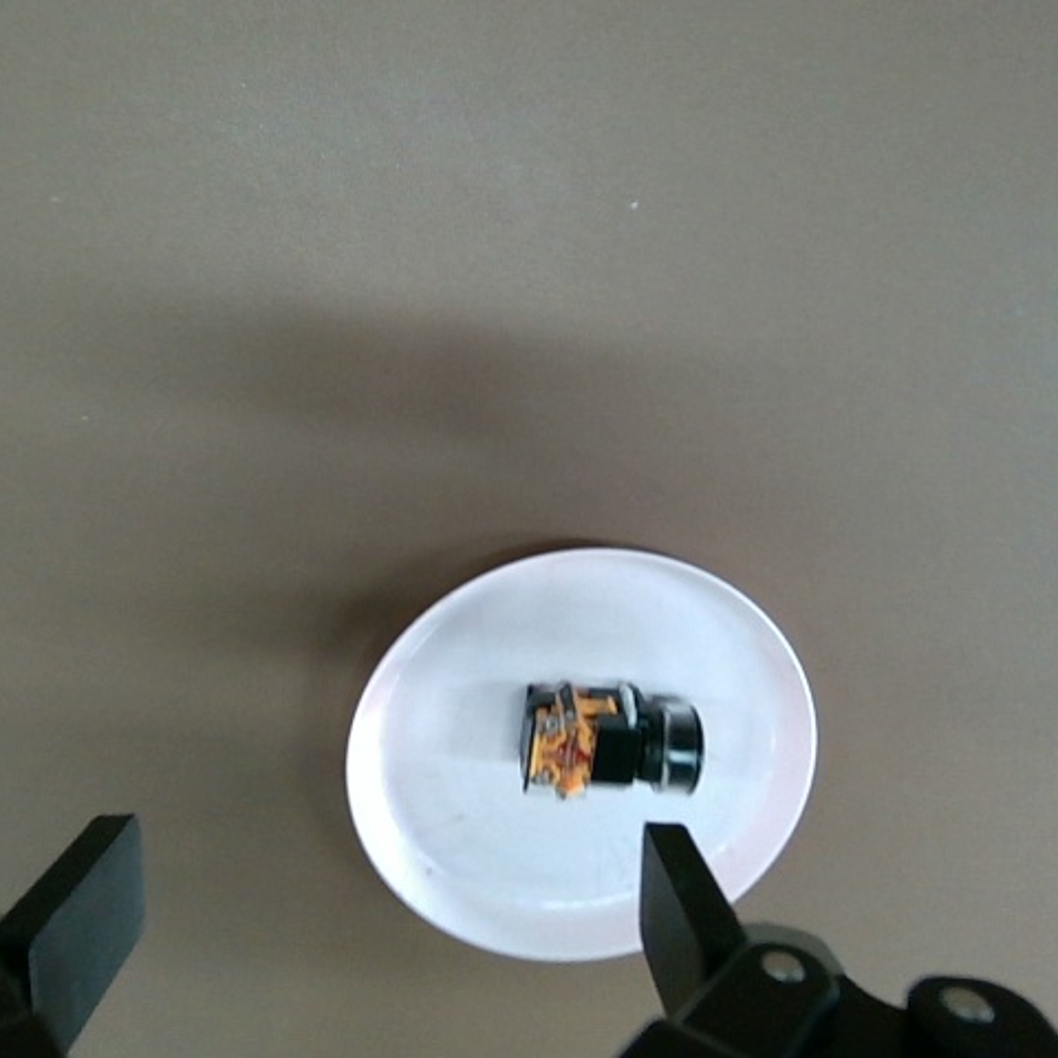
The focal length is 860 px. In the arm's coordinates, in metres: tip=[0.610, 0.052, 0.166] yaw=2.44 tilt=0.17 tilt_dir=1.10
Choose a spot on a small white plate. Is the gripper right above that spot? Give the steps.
Small white plate: at (530, 876)
Spot straight below the gripper: (404, 569)
Offset right in the image ≈ 0.049 m
Offset up in the image ≈ -0.142 m
Image right, in the arm's axes = (cos(yaw), sin(yaw)) = (cos(2.44), sin(2.44)) = (-0.764, 0.645)
Image up, in the arm's axes = (-sin(yaw), cos(yaw)) = (-0.645, -0.764)
Move = offset right * image right + offset up * image up = 0.049 * (-0.764, 0.645) + (-0.142) * (-0.645, -0.764) = (0.054, 0.140) m
Target = tip + move = (0.610, 0.052) + (0.054, 0.140) = (0.664, 0.192) m
Distance to move = sqrt(0.054^2 + 0.140^2) = 0.150 m
Lined up (within 0.02 m)? 0.150 >= 0.02, so no
